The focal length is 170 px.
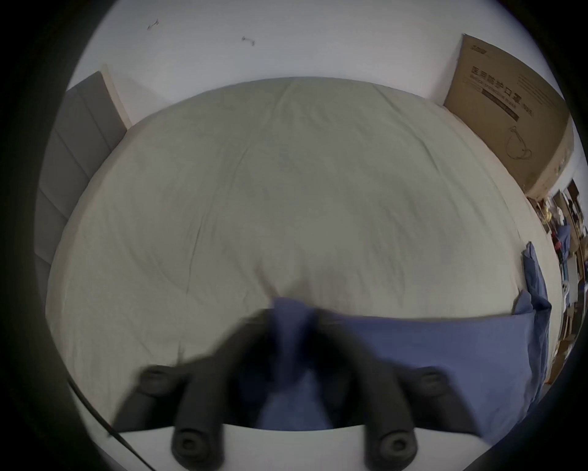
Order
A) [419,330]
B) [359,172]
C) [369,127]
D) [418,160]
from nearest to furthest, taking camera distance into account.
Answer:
[419,330]
[359,172]
[418,160]
[369,127]

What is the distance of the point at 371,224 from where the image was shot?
15.2cm

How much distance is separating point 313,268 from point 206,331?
99mm

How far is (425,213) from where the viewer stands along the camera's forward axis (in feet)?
0.520

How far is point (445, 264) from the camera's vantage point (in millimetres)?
131

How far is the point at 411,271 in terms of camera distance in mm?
130

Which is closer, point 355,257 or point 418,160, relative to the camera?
point 355,257

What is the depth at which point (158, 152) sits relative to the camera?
23.6 centimetres

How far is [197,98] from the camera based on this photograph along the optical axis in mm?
396

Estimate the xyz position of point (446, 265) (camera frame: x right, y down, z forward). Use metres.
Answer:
(0.155, 0.030, 0.130)

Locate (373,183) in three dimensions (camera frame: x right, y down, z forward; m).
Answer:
(0.089, -0.059, 0.177)

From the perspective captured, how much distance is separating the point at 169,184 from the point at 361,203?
0.778ft

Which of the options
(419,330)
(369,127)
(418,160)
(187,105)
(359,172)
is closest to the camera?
(419,330)

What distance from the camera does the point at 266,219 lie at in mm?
156

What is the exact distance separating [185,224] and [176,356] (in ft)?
0.413

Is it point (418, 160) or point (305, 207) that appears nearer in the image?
point (305, 207)

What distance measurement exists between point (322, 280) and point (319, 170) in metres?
0.122

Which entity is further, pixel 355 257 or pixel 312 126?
pixel 312 126

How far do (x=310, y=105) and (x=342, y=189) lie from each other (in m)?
0.248

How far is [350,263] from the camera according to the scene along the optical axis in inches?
5.34

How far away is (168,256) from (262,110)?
0.990 feet

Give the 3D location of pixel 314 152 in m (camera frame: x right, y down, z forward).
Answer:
(0.025, -0.105, 0.202)

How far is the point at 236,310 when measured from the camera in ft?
0.393
